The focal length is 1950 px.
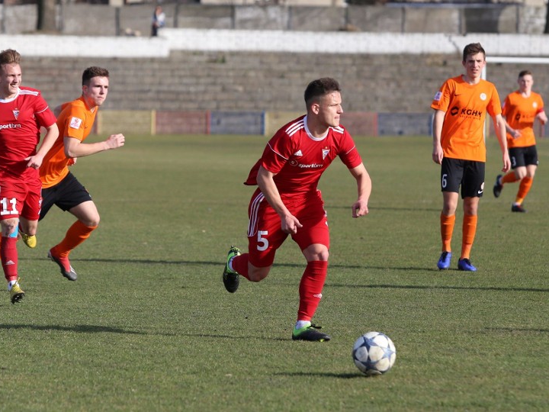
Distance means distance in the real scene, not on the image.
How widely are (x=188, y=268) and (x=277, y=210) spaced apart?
668 cm

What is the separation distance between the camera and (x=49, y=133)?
15.3m

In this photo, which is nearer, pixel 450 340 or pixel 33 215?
pixel 450 340

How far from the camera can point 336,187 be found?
38.6 m

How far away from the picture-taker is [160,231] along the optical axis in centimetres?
2452

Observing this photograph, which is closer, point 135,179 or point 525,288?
point 525,288

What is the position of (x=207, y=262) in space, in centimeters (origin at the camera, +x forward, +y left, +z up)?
(1946, 67, -57)

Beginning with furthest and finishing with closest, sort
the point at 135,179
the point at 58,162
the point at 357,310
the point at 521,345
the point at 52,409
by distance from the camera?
the point at 135,179 → the point at 58,162 → the point at 357,310 → the point at 521,345 → the point at 52,409

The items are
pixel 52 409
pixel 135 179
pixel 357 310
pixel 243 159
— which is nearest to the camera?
pixel 52 409

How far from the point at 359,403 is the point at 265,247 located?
339 cm

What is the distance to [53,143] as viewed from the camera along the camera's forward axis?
15601mm

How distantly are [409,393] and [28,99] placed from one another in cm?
633

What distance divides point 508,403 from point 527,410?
213mm

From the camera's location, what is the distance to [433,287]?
16.5 metres

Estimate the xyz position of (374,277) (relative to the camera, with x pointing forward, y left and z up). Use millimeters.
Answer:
(17525, -901, -641)

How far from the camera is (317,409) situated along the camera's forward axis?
925cm

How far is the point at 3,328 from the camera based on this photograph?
42.7 feet

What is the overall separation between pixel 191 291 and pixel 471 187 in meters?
4.03

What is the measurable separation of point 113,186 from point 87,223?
20.8 meters

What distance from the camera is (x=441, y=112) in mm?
18939

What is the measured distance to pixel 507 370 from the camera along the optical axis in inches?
418

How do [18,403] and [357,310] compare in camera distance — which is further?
[357,310]

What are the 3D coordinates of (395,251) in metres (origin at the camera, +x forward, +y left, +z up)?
(21.03, -1.30, -0.49)
